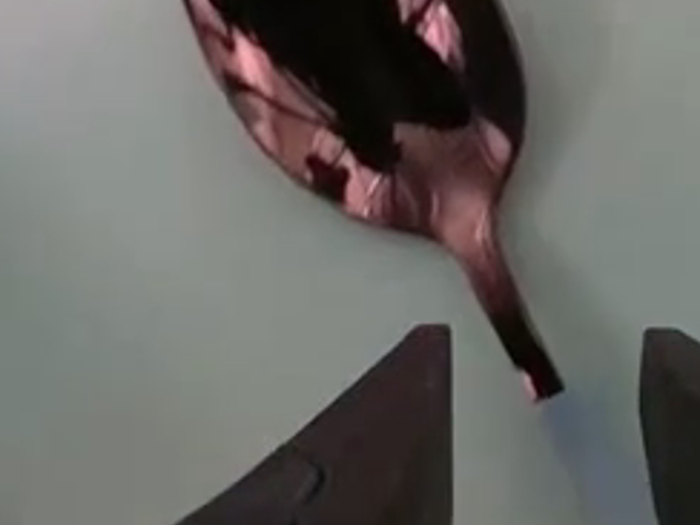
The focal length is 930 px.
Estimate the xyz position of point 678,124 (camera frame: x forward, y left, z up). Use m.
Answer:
(0.109, -0.040, 0.017)

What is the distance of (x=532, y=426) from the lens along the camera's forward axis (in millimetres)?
120

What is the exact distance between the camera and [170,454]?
0.439 feet

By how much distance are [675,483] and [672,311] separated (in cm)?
3.0

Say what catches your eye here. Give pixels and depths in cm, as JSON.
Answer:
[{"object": "spoon", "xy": [351, 7], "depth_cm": 9.8}]

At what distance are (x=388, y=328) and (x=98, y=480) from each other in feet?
0.16

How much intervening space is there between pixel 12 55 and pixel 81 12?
0.01 m

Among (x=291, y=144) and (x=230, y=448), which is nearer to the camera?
(x=291, y=144)

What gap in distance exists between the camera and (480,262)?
0.11 m

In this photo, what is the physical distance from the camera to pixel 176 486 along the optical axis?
0.14 m

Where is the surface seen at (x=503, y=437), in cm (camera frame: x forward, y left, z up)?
(12.1, -2.0, -2.3)

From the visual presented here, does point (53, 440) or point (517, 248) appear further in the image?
point (53, 440)

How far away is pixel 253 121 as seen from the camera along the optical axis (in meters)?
0.11

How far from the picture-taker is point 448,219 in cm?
10.8

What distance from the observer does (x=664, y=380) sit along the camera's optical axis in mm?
91

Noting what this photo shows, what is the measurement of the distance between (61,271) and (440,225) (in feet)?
0.18

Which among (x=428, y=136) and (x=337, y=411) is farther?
(x=428, y=136)

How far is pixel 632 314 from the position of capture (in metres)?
0.11
